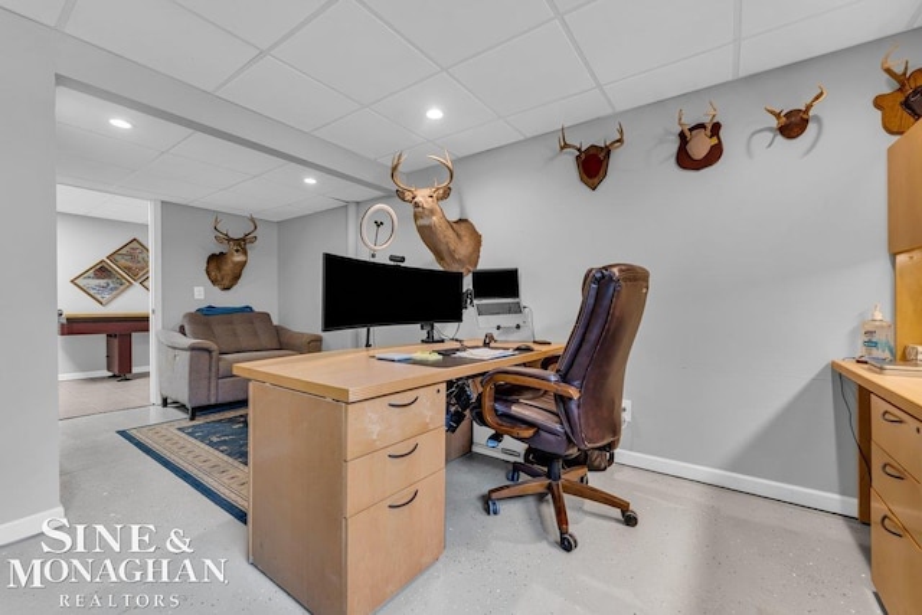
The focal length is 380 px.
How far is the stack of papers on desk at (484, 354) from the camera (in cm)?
213.3
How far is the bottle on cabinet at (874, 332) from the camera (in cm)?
182.0
